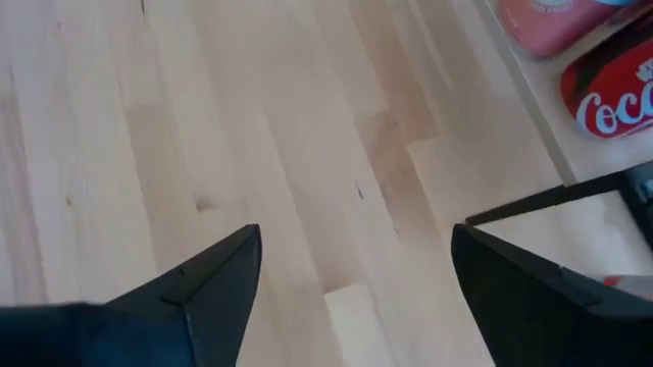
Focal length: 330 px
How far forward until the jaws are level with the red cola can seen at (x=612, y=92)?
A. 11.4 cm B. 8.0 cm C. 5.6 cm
A. 11.4 cm
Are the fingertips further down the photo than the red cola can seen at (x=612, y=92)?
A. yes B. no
A. yes
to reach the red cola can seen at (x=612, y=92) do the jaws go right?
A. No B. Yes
B. Yes
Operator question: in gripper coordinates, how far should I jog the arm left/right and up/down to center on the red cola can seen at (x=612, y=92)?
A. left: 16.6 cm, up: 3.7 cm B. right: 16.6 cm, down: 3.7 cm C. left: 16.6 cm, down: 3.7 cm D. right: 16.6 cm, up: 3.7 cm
D. right: 16.6 cm, up: 3.7 cm
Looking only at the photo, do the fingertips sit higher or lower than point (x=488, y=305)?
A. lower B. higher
B. higher
